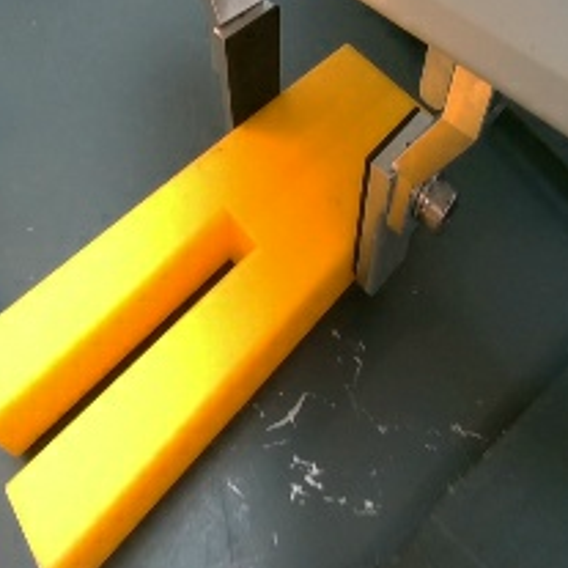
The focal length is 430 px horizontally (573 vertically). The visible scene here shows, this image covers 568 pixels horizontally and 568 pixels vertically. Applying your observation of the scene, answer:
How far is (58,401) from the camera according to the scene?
0.416ft

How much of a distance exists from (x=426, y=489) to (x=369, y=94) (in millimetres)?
108

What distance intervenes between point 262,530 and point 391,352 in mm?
57

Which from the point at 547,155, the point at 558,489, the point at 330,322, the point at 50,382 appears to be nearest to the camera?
the point at 558,489

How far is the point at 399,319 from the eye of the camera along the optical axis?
14.4 centimetres

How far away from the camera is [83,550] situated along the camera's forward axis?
4.09 inches

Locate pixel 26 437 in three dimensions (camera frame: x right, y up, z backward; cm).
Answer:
(-7.3, -3.3, -12.2)

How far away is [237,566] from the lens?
11.2cm

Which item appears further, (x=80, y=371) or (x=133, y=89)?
(x=133, y=89)

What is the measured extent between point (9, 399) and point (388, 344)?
0.111 metres

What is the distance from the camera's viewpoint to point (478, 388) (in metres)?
0.135

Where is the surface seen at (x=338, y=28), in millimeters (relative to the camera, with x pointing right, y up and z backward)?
(27, 94, -207)

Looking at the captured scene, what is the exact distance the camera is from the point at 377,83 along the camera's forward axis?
0.166 metres

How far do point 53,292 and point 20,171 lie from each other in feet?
0.189

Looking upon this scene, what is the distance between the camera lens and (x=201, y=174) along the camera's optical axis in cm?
14.5

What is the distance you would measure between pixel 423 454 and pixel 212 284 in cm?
8.0

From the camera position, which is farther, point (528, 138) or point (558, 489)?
point (528, 138)

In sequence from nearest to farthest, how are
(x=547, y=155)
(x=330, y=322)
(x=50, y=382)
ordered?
(x=50, y=382), (x=330, y=322), (x=547, y=155)

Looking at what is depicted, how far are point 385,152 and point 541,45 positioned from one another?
55 mm

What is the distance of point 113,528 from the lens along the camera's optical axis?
0.356ft

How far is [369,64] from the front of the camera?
0.170 meters

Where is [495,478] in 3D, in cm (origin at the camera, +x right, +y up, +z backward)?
(5.5, -3.8, -10.9)

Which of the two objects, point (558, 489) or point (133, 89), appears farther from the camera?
point (133, 89)
